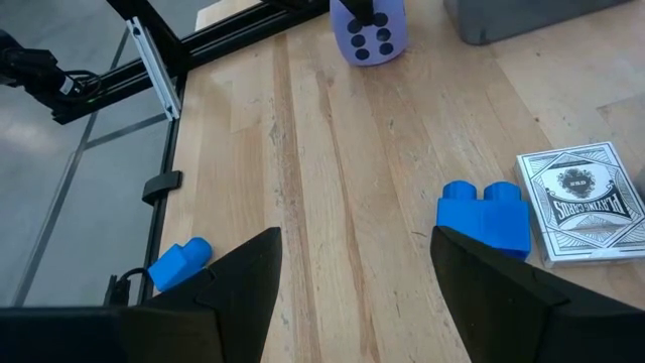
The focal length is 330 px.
Of the white packet at (578, 200) and the spot at (20, 135), the one in front from the camera's view is the white packet at (578, 200).
Of the blue brick at (485, 214) and the spot at (530, 31), the one in front from the camera's view is the blue brick at (485, 214).
Of the spot at (33, 51) and the spot at (358, 140), the one in front from the camera's view is the spot at (358, 140).
Of the spot at (399, 284) and the spot at (370, 148), the one in front from the camera's view is the spot at (399, 284).
The spot at (429, 70) lies at roughly 374mm from the camera.
The real-world distance between the blue brick at (485, 214) and the white packet at (578, 200) is approximately 68mm.
